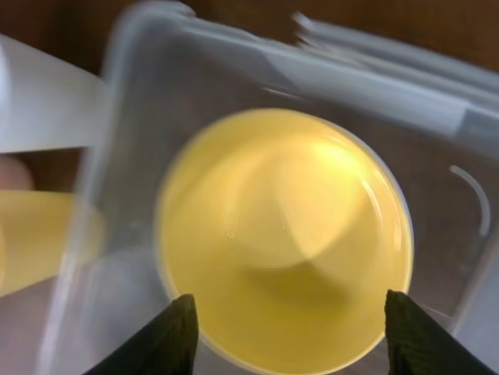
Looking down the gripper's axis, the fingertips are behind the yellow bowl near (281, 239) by 97 mm.
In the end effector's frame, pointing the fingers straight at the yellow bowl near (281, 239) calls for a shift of 2 mm left and 41 mm down.
